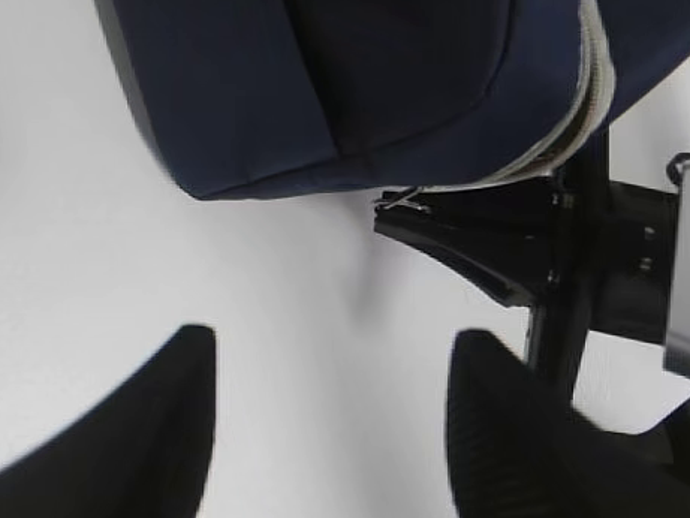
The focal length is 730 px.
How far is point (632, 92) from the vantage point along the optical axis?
0.743ft

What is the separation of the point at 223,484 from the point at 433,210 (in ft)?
0.538

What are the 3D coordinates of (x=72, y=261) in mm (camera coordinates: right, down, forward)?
(-116, 1, 312)

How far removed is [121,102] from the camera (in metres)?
0.322

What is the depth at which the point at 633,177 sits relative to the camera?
509 mm

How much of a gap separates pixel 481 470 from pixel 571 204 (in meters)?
0.185

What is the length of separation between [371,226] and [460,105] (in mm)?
194

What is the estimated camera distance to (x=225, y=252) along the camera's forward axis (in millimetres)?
350

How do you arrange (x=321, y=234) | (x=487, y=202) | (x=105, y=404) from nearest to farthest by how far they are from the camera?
(x=105, y=404)
(x=487, y=202)
(x=321, y=234)

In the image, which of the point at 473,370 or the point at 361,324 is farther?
the point at 361,324

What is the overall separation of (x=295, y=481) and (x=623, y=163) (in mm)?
306

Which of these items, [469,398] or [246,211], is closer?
[469,398]

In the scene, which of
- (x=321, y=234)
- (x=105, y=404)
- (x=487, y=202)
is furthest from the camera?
(x=321, y=234)

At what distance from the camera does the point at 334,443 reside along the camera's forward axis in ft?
1.252

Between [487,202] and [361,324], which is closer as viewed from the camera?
[487,202]

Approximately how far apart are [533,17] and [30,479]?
15.8 cm

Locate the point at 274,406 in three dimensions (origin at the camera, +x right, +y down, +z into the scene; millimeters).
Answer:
(-34, 71, 364)

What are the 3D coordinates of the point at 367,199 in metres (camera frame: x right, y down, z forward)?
(0.012, -0.032, 0.392)

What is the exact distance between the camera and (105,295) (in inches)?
12.59

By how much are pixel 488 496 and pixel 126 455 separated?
5.1 cm

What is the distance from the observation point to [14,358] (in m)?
0.301

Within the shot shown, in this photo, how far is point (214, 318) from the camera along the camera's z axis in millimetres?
347

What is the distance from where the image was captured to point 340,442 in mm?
384
